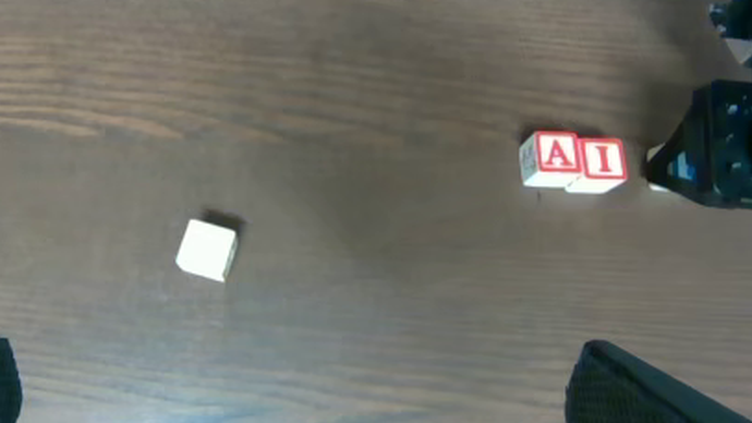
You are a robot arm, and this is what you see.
<question>Listing the cube at (551, 159) and the pale block at (211, 241) by position from left to right, someone accidentally reversed the order. Which ended up last, the cube at (551, 159) or the pale block at (211, 241)?
[a] the pale block
[b] the cube</question>
<answer>a</answer>
<question>Working up from the photo's lower edge, would the cube at (551, 159) be met later than the pale block at (211, 241)?
[a] no
[b] yes</question>
<answer>b</answer>
<question>To centre the cube at (551, 159), which direction would be productive to pan, right or left?
[a] right
[b] left</question>
<answer>a</answer>
<question>If I tell you to grab whichever is farther left in the image, which do you take, the pale block at (211, 241) or the numbered block at (601, 150)?
[a] the pale block
[b] the numbered block</question>
<answer>a</answer>
